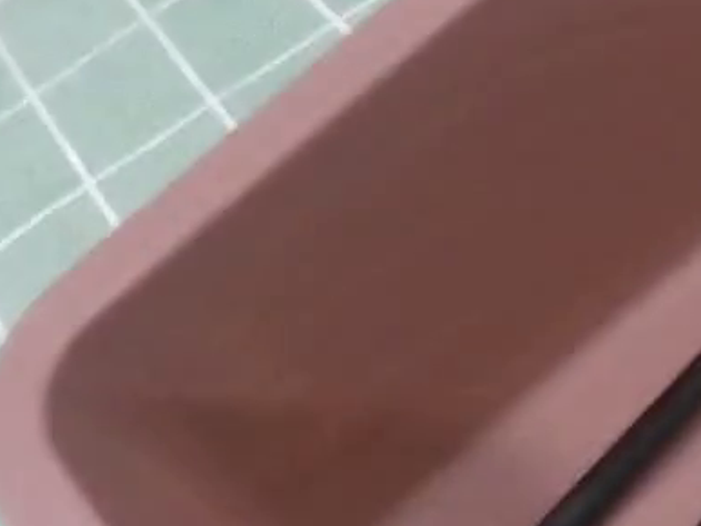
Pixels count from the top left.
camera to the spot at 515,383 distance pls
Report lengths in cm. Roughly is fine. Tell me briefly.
About 37 centimetres from the camera.
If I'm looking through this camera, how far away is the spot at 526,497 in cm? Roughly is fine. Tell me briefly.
About 36 centimetres.
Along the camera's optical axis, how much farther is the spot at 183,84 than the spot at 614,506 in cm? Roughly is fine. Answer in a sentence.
The spot at 183,84 is farther by 12 centimetres.
